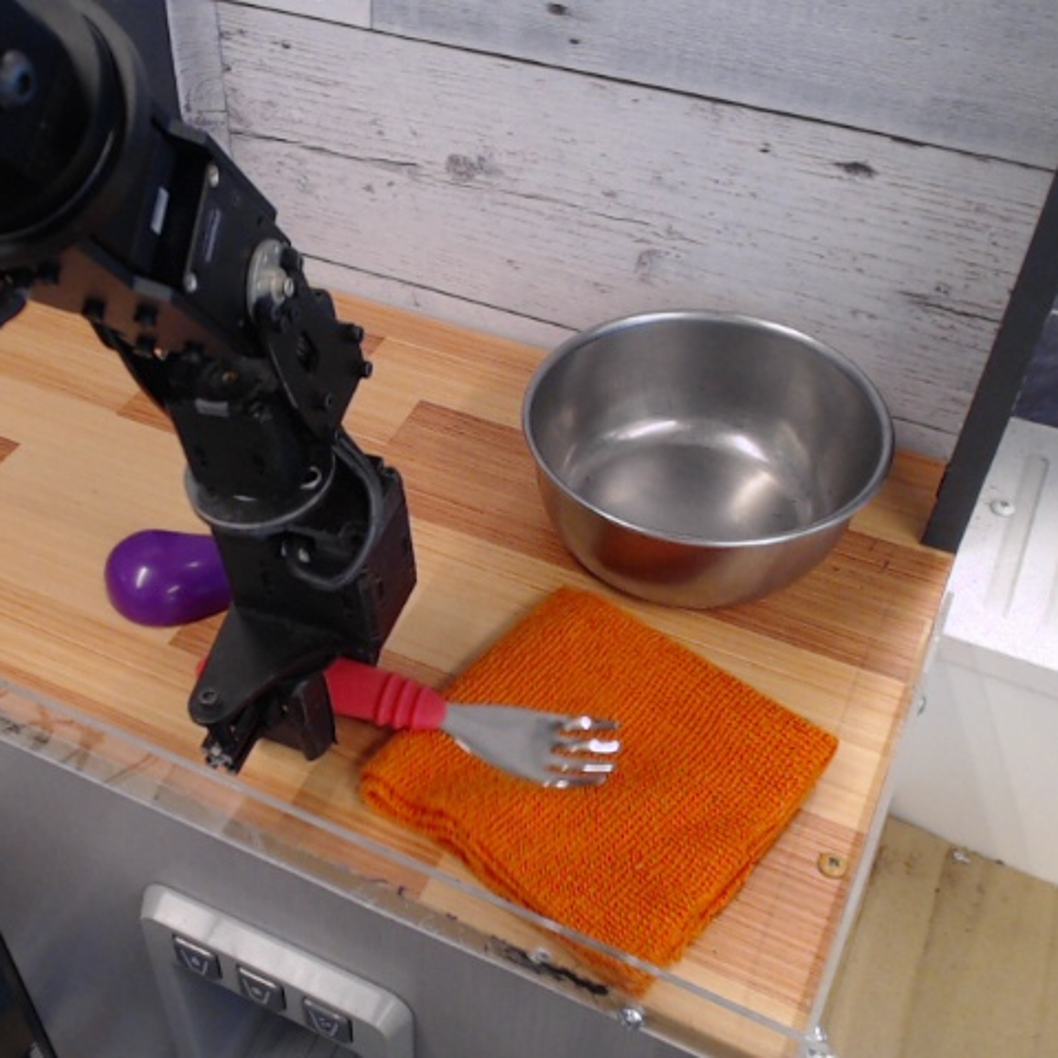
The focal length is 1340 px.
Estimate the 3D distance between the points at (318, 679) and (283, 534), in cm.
6.1
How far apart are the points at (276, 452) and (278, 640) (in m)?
0.065
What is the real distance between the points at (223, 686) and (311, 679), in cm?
3.0
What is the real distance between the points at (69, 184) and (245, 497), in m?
0.136
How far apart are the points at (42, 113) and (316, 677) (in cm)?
20.7
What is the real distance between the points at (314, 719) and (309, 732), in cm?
0.4
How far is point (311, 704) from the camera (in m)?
0.385
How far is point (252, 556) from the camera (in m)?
0.356
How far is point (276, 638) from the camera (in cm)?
36.9
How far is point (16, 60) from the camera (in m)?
0.202
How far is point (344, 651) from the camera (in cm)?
43.7
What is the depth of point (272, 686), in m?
0.376
